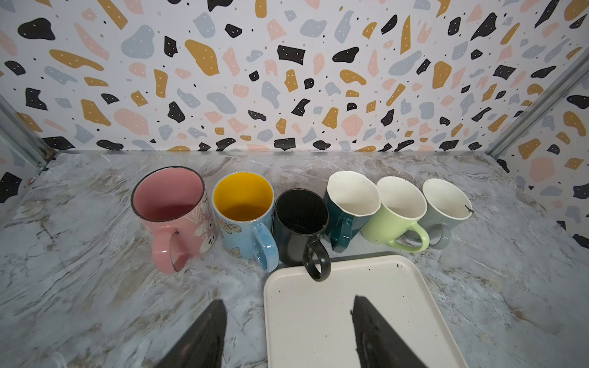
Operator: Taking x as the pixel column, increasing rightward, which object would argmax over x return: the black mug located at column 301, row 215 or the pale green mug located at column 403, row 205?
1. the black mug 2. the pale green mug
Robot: 2
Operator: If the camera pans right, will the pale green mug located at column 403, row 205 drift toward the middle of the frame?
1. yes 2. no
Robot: 1
